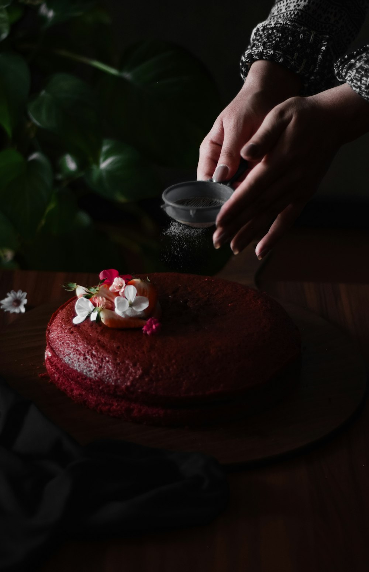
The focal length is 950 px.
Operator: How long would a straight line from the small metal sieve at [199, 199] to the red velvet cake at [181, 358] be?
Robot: 15.3 cm
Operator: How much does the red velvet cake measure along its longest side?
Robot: 22.5 cm
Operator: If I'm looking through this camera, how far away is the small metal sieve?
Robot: 88.4 cm
